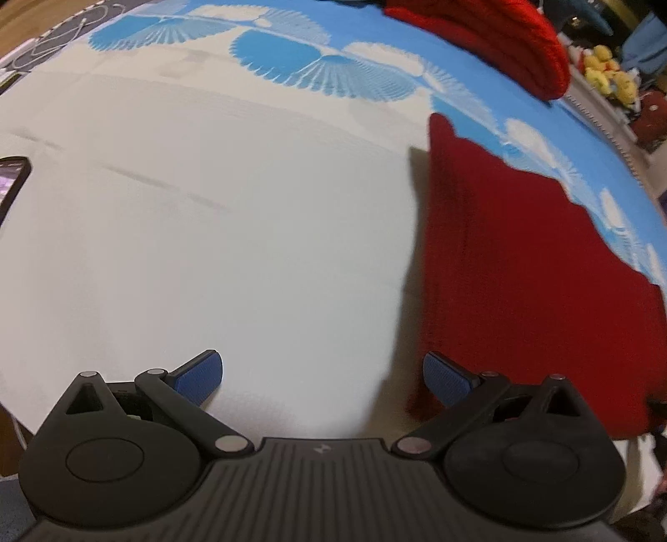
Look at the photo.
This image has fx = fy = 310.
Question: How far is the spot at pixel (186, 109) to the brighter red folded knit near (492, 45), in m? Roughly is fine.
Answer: 0.78m.

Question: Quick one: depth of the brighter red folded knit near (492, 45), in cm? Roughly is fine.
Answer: 55cm.

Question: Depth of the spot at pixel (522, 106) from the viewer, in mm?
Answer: 522mm.

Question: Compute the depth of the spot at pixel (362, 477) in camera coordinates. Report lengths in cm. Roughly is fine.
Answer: 5cm.

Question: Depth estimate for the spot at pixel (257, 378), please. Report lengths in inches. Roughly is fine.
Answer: 7in.

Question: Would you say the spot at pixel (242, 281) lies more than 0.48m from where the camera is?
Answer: No.

